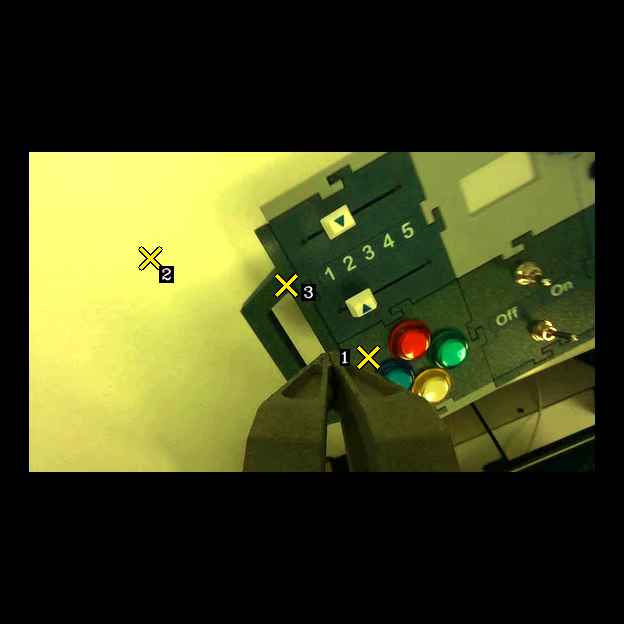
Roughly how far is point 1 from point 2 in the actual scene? 21.5 centimetres
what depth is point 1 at 22.0 centimetres
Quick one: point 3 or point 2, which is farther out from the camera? Point 2
